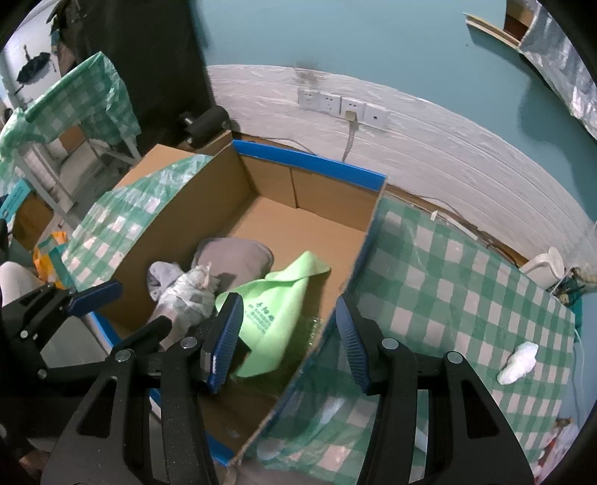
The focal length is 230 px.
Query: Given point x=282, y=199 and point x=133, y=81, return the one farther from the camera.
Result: Point x=133, y=81
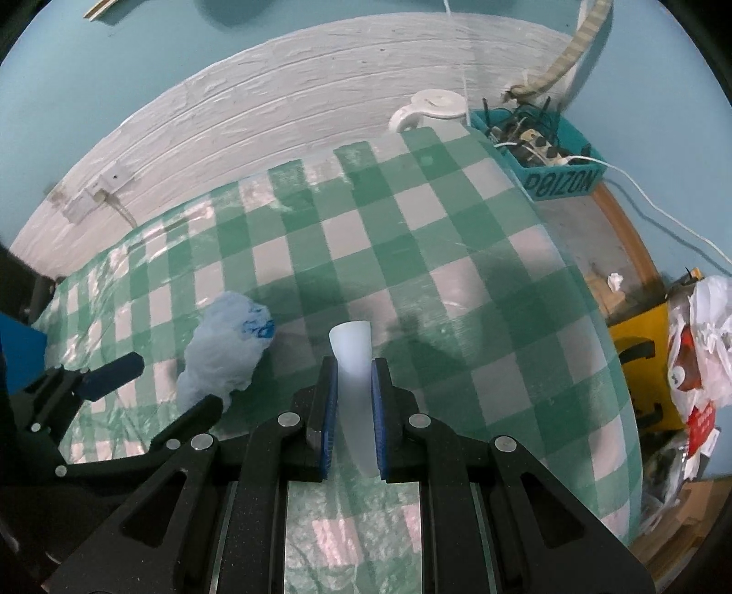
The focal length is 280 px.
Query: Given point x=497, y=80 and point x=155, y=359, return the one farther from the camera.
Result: Point x=497, y=80
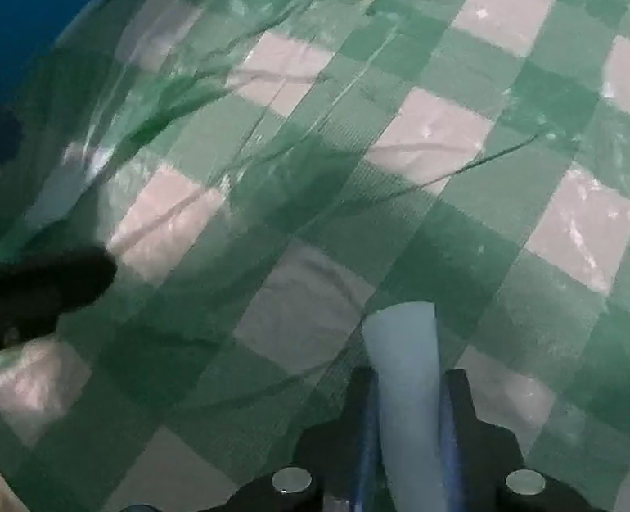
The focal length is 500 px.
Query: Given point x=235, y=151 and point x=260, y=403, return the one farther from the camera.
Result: Point x=235, y=151
